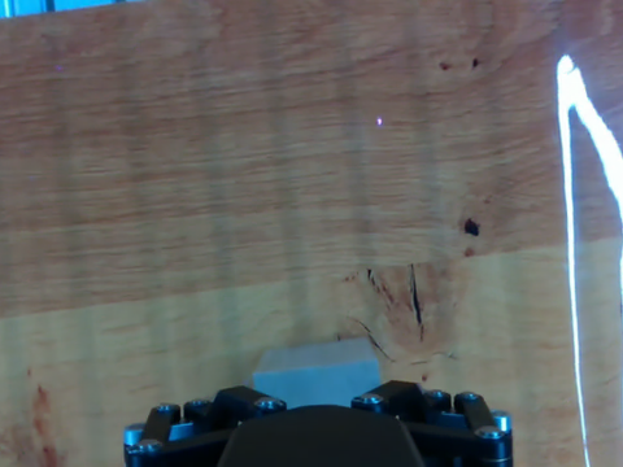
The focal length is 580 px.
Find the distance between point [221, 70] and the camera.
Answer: around 332 millimetres
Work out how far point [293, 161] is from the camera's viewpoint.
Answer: around 331 millimetres
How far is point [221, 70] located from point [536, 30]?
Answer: around 179 millimetres
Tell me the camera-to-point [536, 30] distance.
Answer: around 331 millimetres
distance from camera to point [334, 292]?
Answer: around 330 millimetres
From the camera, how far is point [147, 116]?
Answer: around 332 millimetres
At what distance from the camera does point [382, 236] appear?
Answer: around 330 millimetres
